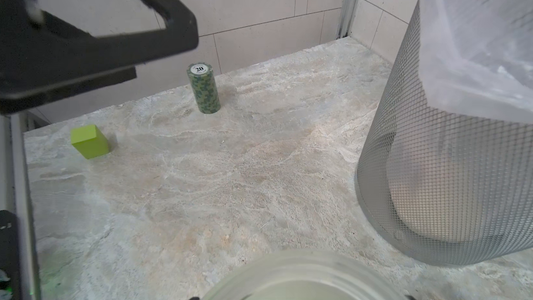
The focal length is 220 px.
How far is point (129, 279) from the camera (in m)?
0.246
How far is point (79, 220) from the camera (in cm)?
27.8
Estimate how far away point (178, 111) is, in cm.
40.1
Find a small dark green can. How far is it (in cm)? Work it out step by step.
Position in the image: (199, 71)
Edge pixels: (193, 91), (216, 85)
Span in pixels = sqrt((216 - 193)^2 + (91 - 85)^2) = 24 px
Actual span ≈ 3.9 cm
Depth = focal length * actual span / span in pixels = 220 * 3.9 / 24 = 35.8 cm
